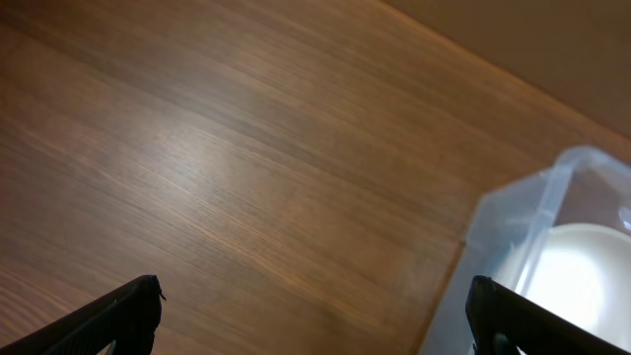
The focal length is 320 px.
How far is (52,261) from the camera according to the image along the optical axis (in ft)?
1.099

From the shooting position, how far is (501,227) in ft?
1.032

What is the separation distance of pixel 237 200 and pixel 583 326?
1.334 ft

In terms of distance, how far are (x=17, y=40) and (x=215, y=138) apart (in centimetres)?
26.2

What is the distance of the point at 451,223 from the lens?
38.9 centimetres

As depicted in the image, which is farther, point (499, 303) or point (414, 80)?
point (414, 80)

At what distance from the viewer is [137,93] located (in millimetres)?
379

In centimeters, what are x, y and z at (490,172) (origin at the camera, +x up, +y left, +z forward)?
(0.8, -22.2, 40.7)

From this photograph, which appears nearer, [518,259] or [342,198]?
[518,259]

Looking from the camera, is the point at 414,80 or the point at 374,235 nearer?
the point at 374,235

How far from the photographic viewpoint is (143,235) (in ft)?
1.147

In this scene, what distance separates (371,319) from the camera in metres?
0.358

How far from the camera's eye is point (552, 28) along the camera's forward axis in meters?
0.352

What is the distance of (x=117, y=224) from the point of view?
349mm

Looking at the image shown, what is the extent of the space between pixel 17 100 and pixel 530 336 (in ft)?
1.652

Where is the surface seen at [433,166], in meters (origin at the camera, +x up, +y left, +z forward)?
(0.015, -0.146, 0.400)

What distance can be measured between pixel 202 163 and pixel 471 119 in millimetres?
345

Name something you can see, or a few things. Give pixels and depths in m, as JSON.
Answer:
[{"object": "container", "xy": [513, 212], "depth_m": 0.304}]
